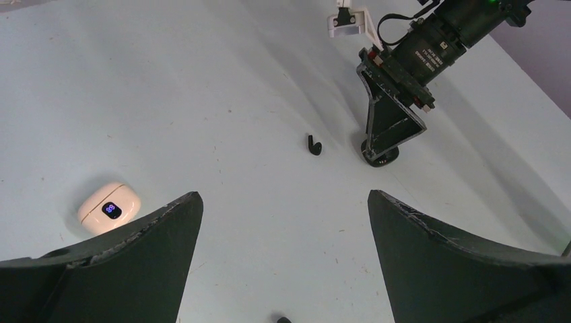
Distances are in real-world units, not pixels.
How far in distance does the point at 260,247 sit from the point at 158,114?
0.674ft

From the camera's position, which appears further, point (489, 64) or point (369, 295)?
point (489, 64)

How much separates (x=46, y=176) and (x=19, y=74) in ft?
0.440

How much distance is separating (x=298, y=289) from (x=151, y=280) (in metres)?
0.259

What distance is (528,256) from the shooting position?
0.067m

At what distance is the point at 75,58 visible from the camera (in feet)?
1.172

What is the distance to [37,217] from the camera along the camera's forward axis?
287 mm

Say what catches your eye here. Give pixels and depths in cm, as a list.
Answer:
- closed cream-white case (108, 208): 28.5 cm

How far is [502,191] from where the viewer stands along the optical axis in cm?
45.9

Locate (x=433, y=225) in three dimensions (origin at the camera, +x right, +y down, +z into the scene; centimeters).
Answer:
(4.8, 2.1, 9.6)

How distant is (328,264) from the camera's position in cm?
34.5

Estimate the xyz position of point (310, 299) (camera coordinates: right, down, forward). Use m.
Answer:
(0.025, 0.156, 0.326)

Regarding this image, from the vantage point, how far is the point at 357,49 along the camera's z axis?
490 mm

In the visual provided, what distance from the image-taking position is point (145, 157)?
1.099ft

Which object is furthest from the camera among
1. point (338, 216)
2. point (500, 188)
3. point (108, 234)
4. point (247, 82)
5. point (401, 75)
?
point (500, 188)

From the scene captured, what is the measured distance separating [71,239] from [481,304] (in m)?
0.346

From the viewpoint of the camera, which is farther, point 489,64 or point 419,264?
point 489,64

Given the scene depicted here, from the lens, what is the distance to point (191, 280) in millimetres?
302
